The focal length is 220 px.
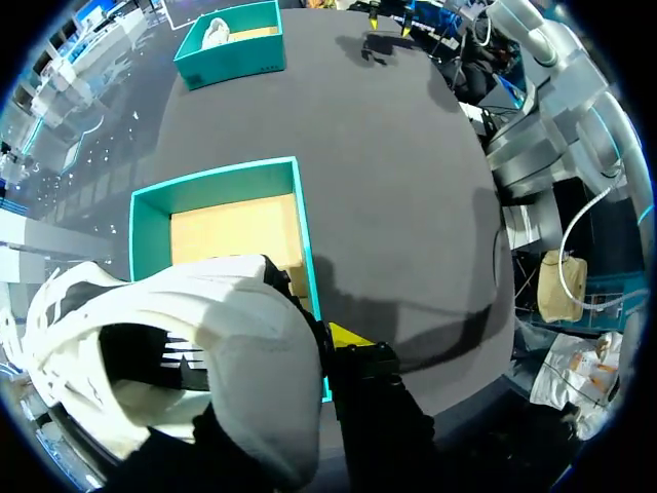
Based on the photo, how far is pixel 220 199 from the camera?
388 mm

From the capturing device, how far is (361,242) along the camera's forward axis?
0.437 meters

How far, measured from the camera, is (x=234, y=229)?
1.350ft

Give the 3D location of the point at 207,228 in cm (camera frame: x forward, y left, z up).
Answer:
(40.5, 23.4, 3.5)

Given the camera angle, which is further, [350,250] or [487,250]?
[487,250]

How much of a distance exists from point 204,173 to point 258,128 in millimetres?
233

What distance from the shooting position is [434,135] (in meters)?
0.499

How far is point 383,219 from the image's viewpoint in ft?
1.472

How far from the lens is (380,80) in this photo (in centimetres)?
50.8

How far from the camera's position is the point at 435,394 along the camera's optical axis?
1.354 feet

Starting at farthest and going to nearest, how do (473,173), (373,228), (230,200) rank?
(473,173)
(373,228)
(230,200)

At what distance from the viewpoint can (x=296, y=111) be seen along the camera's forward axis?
46.1 cm

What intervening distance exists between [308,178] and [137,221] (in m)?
0.352

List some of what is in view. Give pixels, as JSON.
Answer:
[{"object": "white shoe", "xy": [237, 340]}]

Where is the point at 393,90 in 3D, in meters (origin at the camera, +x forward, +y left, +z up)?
(0.507, -0.218, 0.466)

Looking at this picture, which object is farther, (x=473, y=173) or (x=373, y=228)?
(x=473, y=173)

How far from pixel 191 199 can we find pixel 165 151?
226 mm

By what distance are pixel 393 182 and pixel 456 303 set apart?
33.0cm
